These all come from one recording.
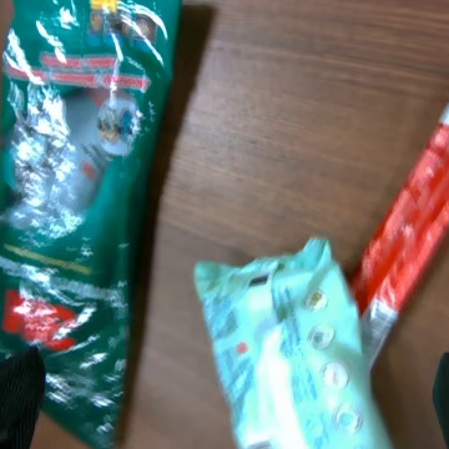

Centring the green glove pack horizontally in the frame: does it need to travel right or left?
Right
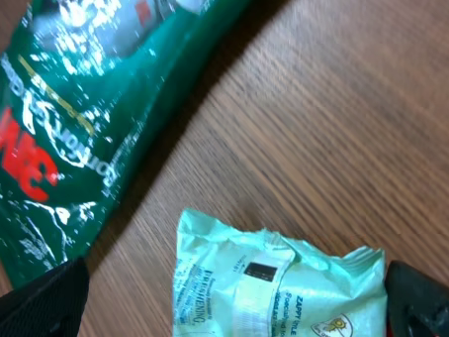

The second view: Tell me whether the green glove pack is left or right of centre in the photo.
Left
